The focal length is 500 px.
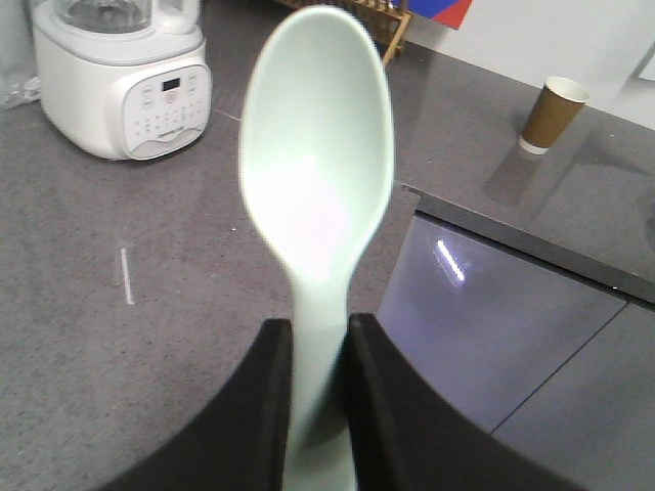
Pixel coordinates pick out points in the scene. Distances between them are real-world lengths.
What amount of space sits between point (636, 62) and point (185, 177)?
101.3cm

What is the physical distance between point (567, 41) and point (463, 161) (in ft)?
1.645

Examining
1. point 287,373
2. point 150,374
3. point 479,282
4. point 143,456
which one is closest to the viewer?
point 287,373

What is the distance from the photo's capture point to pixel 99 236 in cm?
61.1

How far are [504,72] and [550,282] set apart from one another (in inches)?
23.76

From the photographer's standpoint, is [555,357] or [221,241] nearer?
[221,241]

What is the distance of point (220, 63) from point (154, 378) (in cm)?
65.5

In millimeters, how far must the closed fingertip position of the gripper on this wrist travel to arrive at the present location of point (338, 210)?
38

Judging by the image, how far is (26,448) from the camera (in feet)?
1.395

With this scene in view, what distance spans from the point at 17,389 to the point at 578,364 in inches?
34.70

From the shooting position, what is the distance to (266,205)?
0.443 feet

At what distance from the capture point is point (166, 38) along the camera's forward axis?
0.633 meters

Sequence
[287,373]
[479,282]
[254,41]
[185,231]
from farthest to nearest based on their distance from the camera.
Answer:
[254,41], [479,282], [185,231], [287,373]

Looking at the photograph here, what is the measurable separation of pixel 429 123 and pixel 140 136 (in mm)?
554

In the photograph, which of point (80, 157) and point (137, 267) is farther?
point (80, 157)

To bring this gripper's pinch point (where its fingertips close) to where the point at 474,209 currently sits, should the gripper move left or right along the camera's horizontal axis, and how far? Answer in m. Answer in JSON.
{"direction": "right", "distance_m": 0.257}

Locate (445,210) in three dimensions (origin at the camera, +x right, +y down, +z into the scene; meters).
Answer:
(0.215, -0.015, 0.847)

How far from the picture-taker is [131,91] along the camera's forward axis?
0.622 meters

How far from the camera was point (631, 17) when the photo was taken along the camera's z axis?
1105mm

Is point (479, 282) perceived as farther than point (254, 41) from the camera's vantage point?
No

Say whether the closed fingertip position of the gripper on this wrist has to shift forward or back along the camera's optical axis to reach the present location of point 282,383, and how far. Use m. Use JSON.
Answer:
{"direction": "back", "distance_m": 0.029}

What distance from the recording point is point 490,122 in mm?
1040

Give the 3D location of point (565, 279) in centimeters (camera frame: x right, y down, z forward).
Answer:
(41.9, 10.3, 86.3)

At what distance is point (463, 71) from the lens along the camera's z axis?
1193 mm

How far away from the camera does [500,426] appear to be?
1.026 metres

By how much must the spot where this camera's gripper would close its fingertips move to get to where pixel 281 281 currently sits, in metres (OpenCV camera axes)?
(-0.043, 0.047, 0.499)

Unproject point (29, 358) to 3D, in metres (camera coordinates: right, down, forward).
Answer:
(-0.272, 0.132, 0.482)
